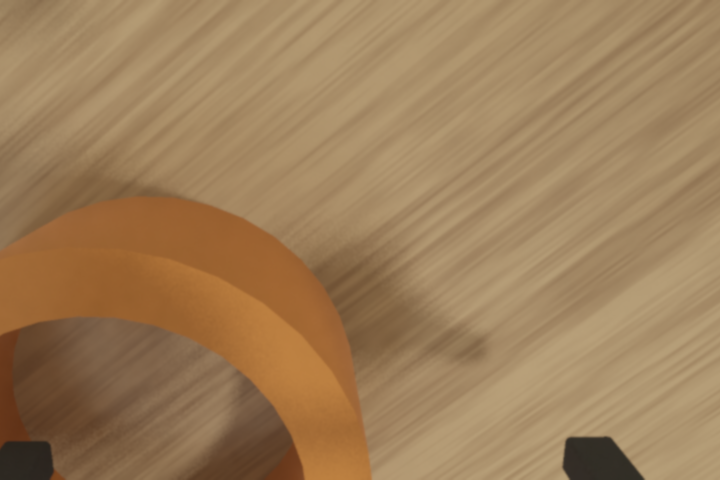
> side-to-side offset of the spot at <505, 353> from fingertips
(Unit: centimeters) A rough figure will do. Spell it out.
right by five centimetres
> Along the direction of approach, how far does the spot at <505, 353> lie ahead of the tips? (Unit: centimeters) A rough figure will do. Spell it out.
four centimetres
> Is the separation between the roll of tape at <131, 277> and the tool tip below 2 centimetres?
no
> Which is the shorter reach from the fingertips, the spot at <682, 254> or the spot at <240, 117>?
the spot at <240, 117>
